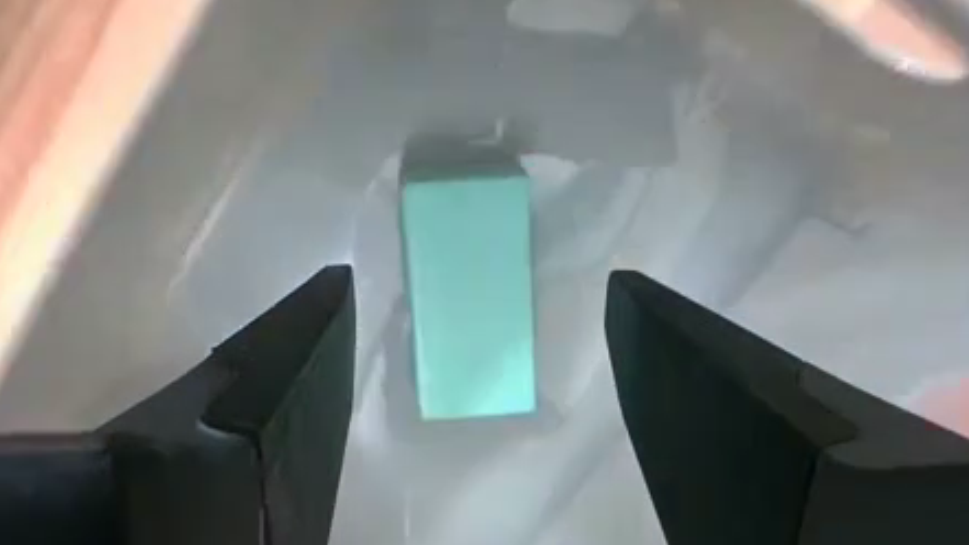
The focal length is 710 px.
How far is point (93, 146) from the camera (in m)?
0.175
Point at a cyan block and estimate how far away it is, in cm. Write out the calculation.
Location: (466, 308)
Endpoints: (463, 135), (472, 419)
Size in the image = sqrt((472 - 463)^2 + (419 - 135)^2) = 284 px
True size: about 7.0 cm
Distance = focal length * true size / size in the image = 710 * 7.0 / 284 = 17.5 cm
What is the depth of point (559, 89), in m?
0.170
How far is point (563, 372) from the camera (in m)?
0.189
